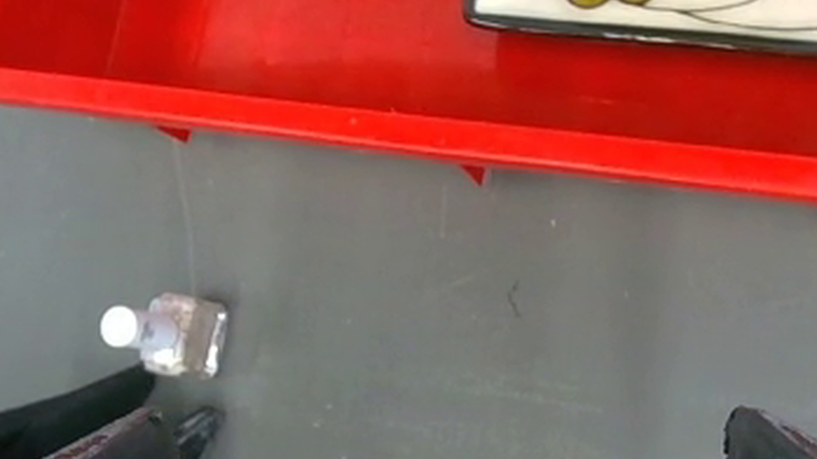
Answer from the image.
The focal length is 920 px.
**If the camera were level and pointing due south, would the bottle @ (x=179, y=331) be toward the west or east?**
East

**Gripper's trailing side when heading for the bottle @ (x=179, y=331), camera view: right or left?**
Right

